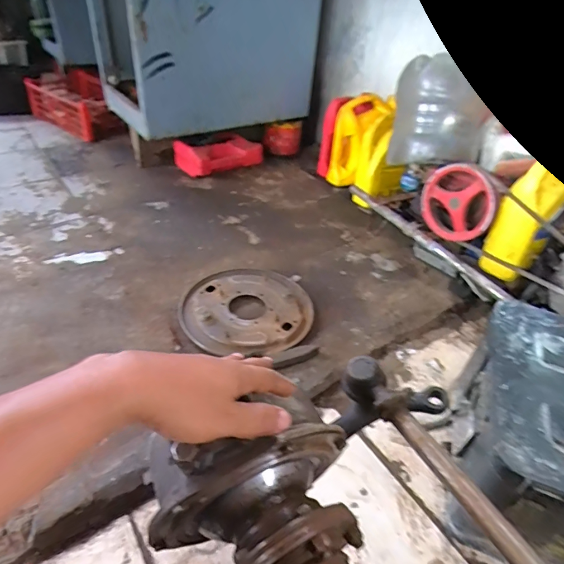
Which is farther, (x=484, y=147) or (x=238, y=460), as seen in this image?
(x=484, y=147)

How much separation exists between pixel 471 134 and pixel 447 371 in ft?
1.84

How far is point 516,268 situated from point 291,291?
508mm

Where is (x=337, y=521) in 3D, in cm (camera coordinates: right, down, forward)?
(4.4, 19.1, 33.7)

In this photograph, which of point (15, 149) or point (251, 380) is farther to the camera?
point (15, 149)

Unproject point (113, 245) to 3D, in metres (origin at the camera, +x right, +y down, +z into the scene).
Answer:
(-0.431, -0.094, 1.082)

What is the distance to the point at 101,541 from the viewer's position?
0.61 m

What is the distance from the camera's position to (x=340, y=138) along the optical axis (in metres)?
1.26

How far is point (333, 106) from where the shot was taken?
124.9 cm

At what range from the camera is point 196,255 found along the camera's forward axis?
1094 mm

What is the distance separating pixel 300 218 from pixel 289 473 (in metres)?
0.98

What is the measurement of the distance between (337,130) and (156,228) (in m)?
0.60

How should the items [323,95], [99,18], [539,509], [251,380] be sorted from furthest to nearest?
[323,95], [99,18], [539,509], [251,380]

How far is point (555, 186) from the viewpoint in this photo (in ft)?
2.83

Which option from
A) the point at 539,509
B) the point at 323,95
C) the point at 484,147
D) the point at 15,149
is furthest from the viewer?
the point at 323,95

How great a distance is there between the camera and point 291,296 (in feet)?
3.27

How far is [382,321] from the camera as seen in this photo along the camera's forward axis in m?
0.97

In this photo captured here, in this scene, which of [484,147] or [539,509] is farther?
[484,147]

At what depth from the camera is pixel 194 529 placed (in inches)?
14.82

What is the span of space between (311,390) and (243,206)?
64.8 centimetres

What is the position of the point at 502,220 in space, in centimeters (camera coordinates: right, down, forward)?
(48.2, -13.5, 92.5)

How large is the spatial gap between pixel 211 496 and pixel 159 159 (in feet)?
3.82

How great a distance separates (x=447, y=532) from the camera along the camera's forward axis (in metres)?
0.67
